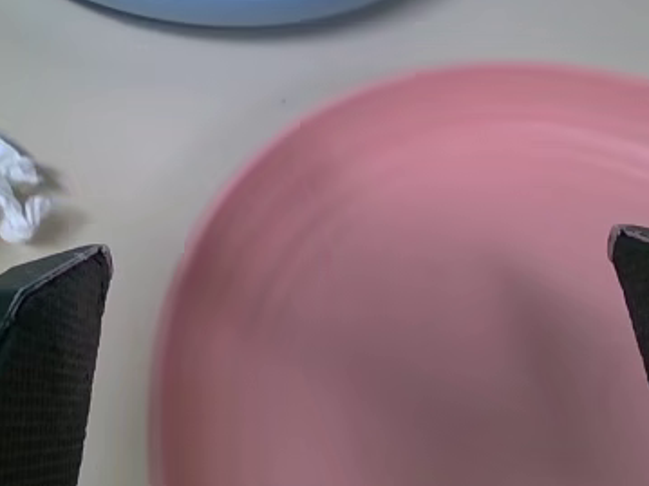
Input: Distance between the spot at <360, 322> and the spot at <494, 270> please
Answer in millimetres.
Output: 38 mm
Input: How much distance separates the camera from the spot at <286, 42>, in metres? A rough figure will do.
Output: 0.23 m
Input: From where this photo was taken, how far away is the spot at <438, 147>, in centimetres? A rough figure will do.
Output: 19 cm
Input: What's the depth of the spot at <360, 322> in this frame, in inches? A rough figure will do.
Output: 7 in
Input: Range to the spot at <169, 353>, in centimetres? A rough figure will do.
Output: 14 cm
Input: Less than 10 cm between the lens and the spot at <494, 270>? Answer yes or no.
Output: No
